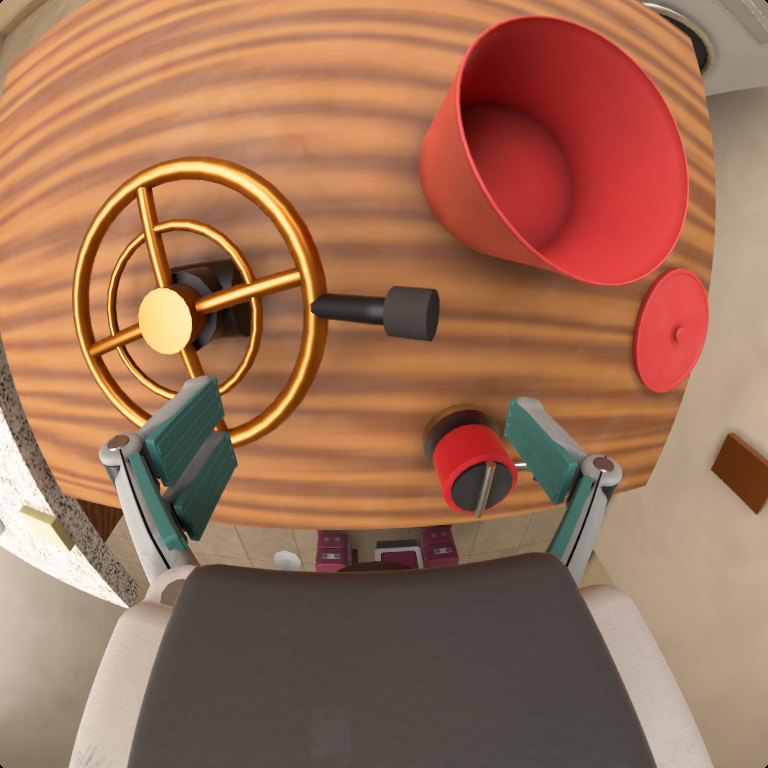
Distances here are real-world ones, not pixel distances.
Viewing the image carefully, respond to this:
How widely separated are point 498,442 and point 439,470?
0.178 feet

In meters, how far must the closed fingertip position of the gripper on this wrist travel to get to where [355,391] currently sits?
0.15

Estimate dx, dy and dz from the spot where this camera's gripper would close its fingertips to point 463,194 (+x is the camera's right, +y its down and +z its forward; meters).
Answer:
(0.046, -0.108, 0.005)

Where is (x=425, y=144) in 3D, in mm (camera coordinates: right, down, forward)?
(28, -159, 175)

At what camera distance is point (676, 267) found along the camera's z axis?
0.24m

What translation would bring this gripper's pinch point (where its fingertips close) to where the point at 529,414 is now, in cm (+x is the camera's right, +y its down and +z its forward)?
(6.3, -0.3, -1.4)

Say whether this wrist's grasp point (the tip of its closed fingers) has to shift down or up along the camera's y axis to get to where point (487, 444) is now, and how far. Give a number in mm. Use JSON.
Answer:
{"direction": "down", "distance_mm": 32}

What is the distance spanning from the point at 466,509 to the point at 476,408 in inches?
3.61

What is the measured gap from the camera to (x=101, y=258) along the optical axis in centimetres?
21.0

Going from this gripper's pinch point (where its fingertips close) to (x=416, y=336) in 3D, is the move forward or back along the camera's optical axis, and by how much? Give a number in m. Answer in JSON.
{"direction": "forward", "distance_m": 0.031}

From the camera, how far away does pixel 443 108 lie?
12.0cm

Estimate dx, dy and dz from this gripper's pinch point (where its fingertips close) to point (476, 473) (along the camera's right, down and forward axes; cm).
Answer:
(7.7, 5.3, 10.2)

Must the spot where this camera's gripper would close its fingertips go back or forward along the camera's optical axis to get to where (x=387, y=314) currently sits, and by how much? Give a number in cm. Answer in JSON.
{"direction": "forward", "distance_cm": 2.8}

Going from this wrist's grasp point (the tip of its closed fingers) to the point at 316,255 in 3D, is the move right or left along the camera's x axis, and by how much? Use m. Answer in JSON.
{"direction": "left", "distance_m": 0.032}

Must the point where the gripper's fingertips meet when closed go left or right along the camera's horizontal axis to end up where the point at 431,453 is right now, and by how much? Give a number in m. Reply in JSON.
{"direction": "right", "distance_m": 0.052}

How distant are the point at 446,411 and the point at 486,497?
0.286 feet

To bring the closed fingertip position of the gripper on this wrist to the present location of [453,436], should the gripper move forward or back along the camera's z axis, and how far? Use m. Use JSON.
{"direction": "forward", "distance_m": 0.135}

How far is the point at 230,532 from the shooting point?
1487 mm

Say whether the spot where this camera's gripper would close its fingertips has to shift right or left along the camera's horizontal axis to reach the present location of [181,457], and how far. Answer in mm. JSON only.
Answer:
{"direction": "left", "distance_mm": 59}

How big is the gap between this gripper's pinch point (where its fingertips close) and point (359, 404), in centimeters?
15.8
